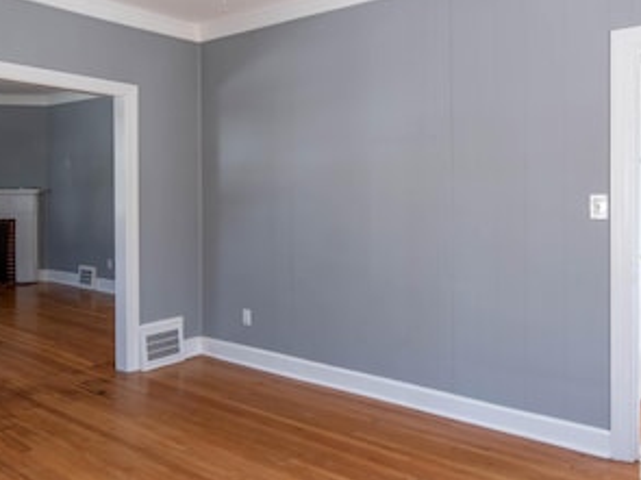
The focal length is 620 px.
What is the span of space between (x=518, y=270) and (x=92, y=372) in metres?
3.07

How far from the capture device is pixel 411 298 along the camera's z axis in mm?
3839

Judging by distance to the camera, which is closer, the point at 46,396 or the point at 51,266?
the point at 46,396

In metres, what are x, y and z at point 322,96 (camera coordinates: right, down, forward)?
(0.01, -0.98, 4.20)

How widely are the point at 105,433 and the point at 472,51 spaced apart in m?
2.95

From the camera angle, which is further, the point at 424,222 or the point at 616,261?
the point at 424,222

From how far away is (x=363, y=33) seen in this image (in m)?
3.97

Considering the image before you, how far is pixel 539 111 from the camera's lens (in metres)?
3.29

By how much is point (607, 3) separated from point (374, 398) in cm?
259

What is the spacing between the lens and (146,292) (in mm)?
4594

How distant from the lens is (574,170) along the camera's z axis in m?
3.20

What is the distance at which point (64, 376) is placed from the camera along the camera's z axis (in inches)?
173

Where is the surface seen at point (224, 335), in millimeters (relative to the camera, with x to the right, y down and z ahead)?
(-763, 754, 4873)

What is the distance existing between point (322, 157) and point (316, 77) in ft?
1.81

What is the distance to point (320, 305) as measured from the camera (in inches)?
169

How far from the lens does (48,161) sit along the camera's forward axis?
8865 mm

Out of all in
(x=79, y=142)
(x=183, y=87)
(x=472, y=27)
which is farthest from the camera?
(x=79, y=142)

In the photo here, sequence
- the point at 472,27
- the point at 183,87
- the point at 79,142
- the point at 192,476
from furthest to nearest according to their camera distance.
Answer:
the point at 79,142, the point at 183,87, the point at 472,27, the point at 192,476

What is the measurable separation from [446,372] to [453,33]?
197 centimetres

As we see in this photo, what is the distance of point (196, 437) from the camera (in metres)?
3.35

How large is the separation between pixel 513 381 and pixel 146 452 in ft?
6.53

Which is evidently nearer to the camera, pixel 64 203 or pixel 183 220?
pixel 183 220

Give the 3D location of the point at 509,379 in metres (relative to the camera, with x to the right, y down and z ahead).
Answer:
(1.03, 0.76, 3.45)
